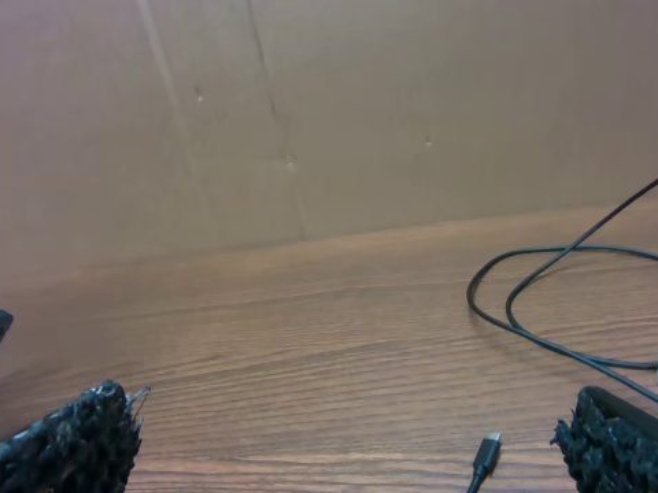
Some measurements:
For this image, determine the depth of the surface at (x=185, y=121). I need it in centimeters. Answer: Depth: 62.5 cm.
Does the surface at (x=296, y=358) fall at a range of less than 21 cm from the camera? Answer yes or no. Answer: No
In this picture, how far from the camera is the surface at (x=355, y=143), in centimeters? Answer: That's 59.8 cm.
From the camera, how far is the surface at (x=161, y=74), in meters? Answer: The depth is 0.604 m.
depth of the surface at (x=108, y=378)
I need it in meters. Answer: 0.456 m from the camera.
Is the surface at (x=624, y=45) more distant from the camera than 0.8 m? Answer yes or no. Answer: No
